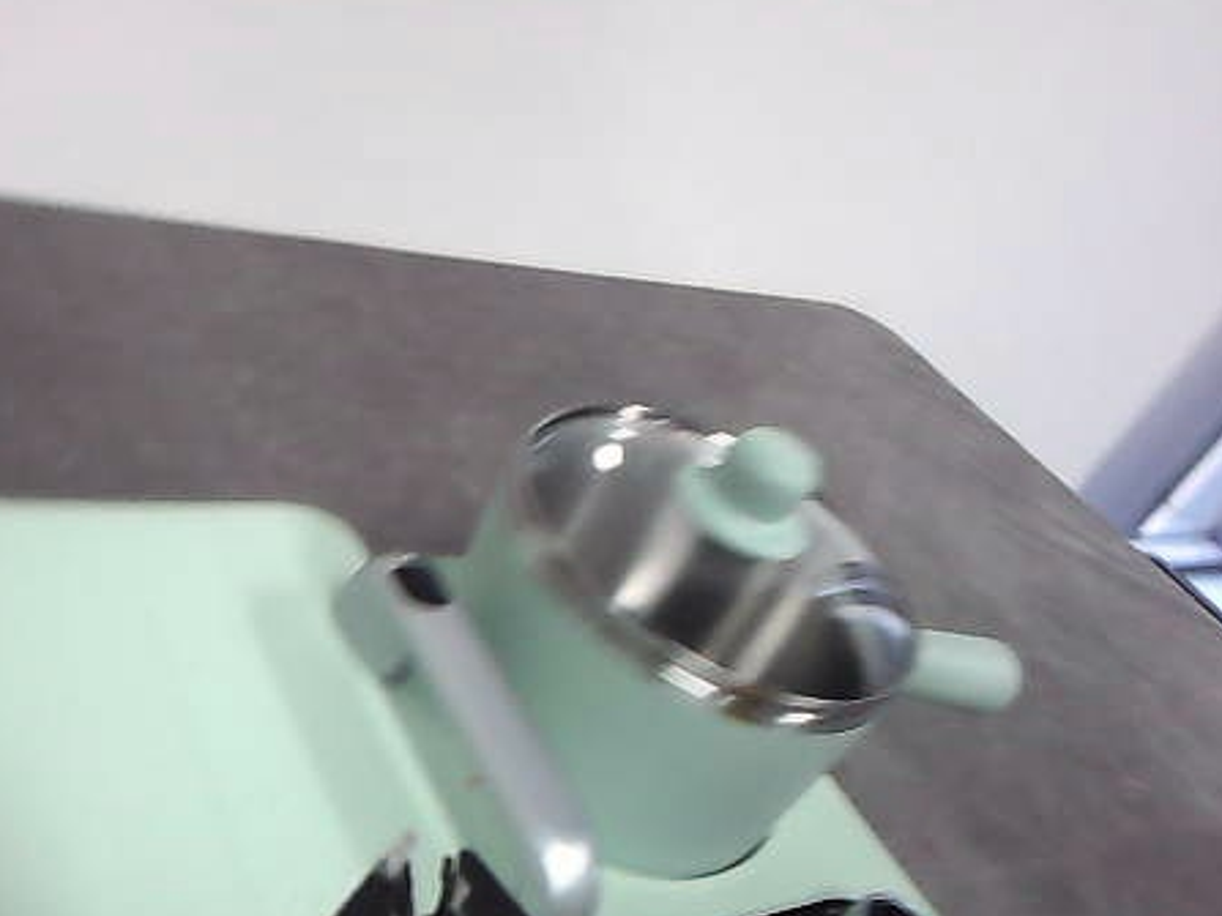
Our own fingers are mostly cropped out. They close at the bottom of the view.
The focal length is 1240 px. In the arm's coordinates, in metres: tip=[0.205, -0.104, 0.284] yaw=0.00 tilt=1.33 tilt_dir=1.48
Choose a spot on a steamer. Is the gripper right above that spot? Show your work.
Steamer: at (652, 734)
Where the gripper would land: below the image
Error right in the image ≈ 0.118 m
Error up in the image ≈ 0.209 m
Image right, in the arm's axes = (cos(yaw), sin(yaw)) = (cos(0.00), sin(0.00)) = (1.000, 0.000)
Image up, in the arm's axes = (-sin(yaw), cos(yaw)) = (0.000, 1.000)
Move = error right × image right + error up × image up = 0.118 × (1.000, 0.000) + 0.209 × (0.000, 1.000) = (0.118, 0.209) m
Target = tip + move = (0.205, -0.104) + (0.118, 0.209) = (0.323, 0.105) m
Length of the move = √(0.118² + 0.209²) = 0.240 m
Lined up (within 0.02 m)? 0.240 ≥ 0.02, so no
